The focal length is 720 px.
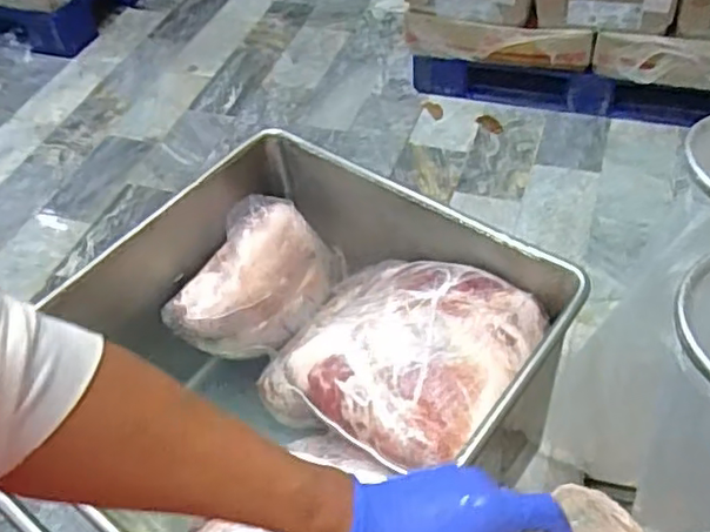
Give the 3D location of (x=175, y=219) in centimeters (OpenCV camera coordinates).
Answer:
(-32.2, -8.4, 129.6)

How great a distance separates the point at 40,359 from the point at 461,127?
200.6 centimetres

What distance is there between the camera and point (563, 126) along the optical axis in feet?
7.126

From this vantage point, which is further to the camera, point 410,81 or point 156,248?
point 410,81

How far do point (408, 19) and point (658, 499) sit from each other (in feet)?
5.366

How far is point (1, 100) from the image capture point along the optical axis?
2.608 metres

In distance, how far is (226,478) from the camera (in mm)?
411

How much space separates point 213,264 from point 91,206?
1.208 metres

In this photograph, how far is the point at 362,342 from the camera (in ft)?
3.463

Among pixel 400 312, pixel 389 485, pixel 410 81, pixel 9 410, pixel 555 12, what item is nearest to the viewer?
pixel 9 410

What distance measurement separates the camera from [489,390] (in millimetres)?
993

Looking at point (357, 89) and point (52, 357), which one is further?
point (357, 89)

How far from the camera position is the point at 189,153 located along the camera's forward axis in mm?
2330

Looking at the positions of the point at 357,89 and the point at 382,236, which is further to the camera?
the point at 357,89

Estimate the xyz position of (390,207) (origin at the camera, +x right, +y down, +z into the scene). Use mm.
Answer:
(60, -98, 1208)

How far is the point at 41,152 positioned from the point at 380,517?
2.300 metres

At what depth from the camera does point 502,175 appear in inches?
82.15

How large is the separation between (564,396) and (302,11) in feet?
6.620

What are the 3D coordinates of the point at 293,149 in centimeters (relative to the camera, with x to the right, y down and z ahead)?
(-10.9, -20.5, 127.4)

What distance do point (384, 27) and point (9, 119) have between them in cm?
138.9

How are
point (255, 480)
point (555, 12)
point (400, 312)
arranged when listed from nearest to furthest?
point (255, 480)
point (400, 312)
point (555, 12)

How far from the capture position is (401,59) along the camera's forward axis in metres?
2.463

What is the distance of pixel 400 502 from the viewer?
0.458 meters
